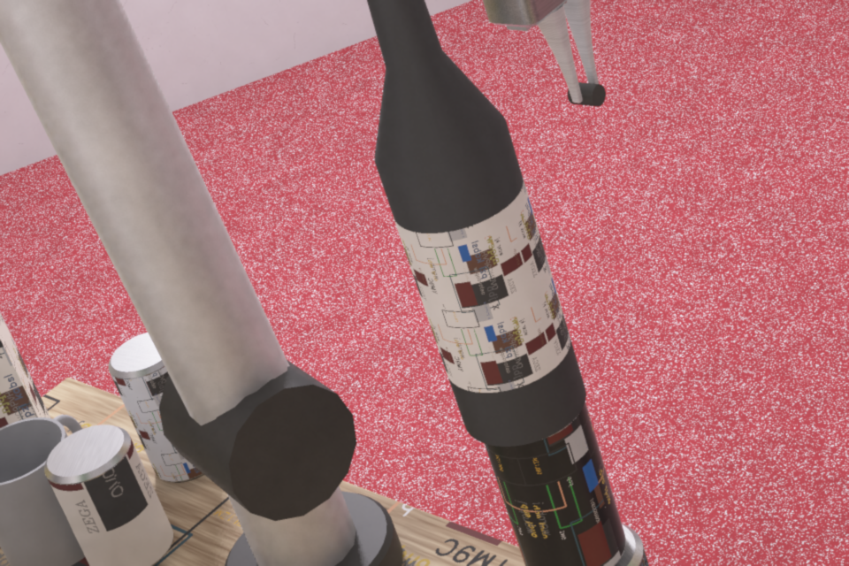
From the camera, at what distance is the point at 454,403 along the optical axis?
311.0 centimetres

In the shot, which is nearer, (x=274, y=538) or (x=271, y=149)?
(x=274, y=538)

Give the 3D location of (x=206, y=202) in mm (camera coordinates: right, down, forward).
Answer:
(-149, -55, 1303)

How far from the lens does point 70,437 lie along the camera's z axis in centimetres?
156.3

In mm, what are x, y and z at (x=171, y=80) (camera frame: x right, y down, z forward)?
(-586, -469, 4399)

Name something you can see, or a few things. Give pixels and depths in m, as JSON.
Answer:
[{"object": "can", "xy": [109, 498], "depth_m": 1.523}]

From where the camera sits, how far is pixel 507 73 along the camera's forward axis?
4.096 meters

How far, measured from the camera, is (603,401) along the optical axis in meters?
3.000

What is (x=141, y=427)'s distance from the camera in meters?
1.632

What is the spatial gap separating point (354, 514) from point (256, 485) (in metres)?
0.151

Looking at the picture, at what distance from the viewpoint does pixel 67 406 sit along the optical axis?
1.824 metres

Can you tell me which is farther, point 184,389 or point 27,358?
point 27,358

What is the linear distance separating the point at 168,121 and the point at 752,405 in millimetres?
1772

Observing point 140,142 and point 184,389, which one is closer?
point 140,142

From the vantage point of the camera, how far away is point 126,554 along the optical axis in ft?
5.086

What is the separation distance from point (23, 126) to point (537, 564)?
3.381 meters

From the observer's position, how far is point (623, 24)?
4138 mm

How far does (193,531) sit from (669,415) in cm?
144.2
